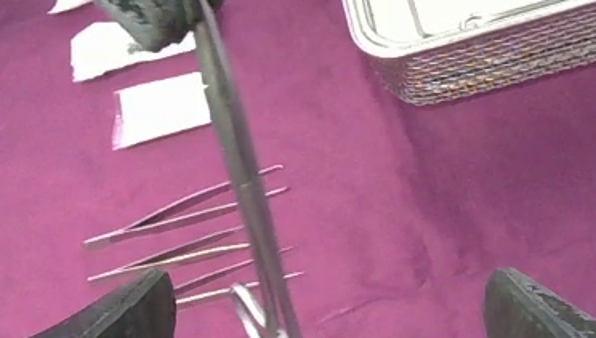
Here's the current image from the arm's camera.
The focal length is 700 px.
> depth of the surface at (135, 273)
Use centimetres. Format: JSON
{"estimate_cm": 42.6}
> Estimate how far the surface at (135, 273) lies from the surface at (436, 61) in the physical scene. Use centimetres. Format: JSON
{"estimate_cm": 21.8}
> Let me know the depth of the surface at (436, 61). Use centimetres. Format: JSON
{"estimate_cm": 37.7}
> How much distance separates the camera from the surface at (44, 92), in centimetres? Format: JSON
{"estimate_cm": 52.6}
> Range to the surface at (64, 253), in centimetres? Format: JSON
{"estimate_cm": 44.9}
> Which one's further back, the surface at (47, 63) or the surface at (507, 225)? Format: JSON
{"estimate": "surface at (47, 63)"}
